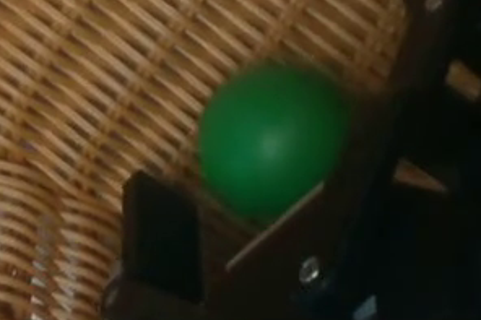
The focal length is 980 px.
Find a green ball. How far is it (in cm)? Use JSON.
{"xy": [273, 138], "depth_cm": 25.2}
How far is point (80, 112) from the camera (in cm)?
29.5
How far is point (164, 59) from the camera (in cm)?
28.5
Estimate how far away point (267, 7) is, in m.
0.28
